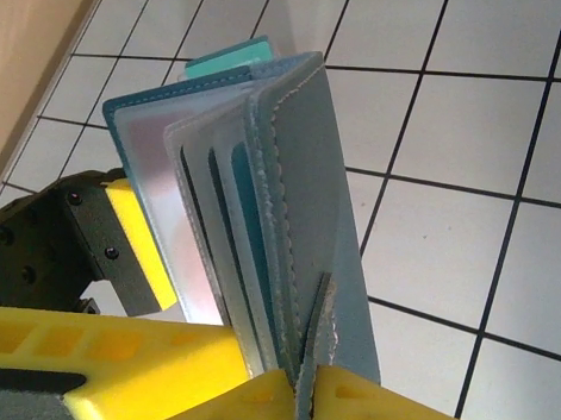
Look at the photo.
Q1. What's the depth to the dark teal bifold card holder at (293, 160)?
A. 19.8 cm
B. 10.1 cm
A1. B

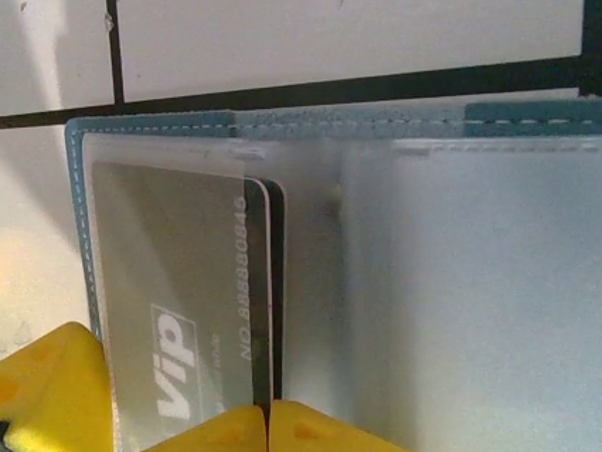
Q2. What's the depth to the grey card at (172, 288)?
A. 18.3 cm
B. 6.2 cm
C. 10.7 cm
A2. C

